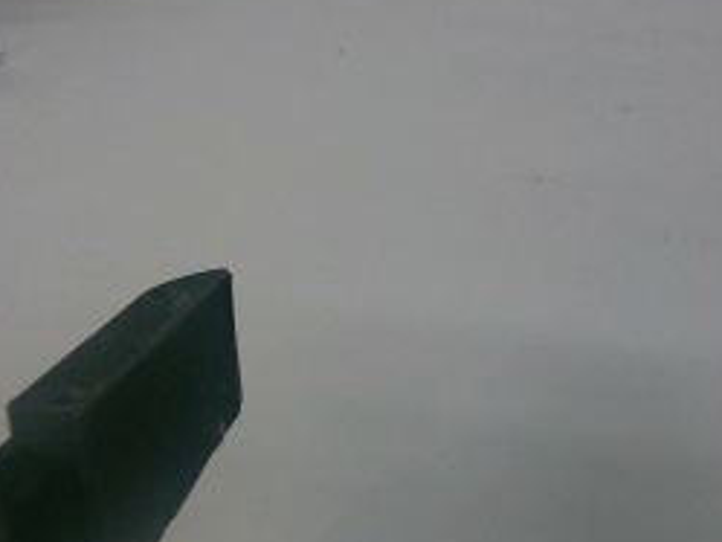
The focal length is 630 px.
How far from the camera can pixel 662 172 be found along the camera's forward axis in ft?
0.72

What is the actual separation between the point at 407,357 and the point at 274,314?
51mm

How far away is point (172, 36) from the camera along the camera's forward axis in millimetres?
350

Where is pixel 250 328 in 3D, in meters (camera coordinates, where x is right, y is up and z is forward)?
(-0.036, -0.020, 0.221)

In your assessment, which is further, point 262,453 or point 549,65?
point 549,65

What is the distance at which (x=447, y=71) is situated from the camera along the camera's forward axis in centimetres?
28.1

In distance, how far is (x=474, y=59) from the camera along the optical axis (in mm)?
282

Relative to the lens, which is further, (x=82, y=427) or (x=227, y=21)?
(x=227, y=21)

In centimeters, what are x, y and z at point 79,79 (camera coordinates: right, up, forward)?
(-14.3, 9.9, 34.3)

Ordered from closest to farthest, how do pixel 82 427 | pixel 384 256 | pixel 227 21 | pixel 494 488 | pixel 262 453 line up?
1. pixel 82 427
2. pixel 494 488
3. pixel 262 453
4. pixel 384 256
5. pixel 227 21

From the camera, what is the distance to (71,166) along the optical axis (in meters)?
0.30

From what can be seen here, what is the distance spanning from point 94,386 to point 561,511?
0.435ft

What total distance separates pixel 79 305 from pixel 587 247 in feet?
0.60

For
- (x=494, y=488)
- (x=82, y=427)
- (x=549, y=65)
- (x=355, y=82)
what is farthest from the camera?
(x=355, y=82)

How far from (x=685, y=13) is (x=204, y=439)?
11.22 inches

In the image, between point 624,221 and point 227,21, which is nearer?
point 624,221

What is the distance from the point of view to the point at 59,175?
296 mm

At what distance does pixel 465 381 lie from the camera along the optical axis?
0.19 metres

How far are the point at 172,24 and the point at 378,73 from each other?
13.7cm

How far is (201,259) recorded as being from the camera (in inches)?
9.68

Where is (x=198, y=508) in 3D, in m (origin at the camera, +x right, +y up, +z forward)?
(-0.045, -0.067, 0.187)

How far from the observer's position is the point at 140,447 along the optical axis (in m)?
0.07

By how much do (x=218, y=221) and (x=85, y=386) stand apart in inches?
7.55
